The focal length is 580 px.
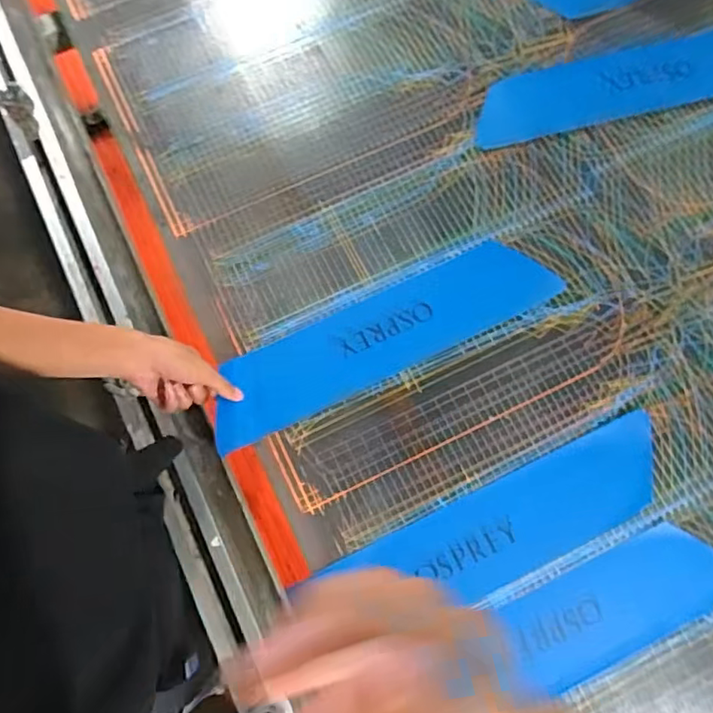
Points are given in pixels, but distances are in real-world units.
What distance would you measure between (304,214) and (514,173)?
29.5 cm

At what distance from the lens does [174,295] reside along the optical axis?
1013mm

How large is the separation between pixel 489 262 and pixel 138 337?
0.45 m

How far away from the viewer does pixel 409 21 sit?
90.6cm

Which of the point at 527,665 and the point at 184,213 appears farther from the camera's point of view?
the point at 184,213

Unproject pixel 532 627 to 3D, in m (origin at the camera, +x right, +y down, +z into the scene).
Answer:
(0.195, 0.302, 0.633)

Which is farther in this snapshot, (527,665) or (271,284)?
(271,284)

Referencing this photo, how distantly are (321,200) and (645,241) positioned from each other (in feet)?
1.44

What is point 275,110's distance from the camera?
0.83 metres

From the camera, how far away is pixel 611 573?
64.9cm

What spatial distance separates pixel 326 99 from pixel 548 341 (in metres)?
0.46

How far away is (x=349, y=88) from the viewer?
0.85 meters

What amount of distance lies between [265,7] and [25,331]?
664mm

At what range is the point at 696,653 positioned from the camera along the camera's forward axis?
2.053 feet

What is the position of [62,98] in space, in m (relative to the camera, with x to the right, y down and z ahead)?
(-0.425, -0.372, 0.854)

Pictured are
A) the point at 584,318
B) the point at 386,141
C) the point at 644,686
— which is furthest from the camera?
the point at 386,141

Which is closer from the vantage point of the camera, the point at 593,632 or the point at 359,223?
the point at 593,632

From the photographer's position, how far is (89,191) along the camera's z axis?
31.62 inches

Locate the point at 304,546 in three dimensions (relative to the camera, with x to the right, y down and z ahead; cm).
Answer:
(-6.0, 21.7, 65.2)

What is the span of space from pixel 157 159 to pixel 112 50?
20.4 centimetres

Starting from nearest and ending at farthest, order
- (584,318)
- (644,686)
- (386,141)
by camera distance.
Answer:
(644,686)
(584,318)
(386,141)

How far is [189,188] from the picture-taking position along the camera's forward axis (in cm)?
80.4

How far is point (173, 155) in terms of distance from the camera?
0.81 m
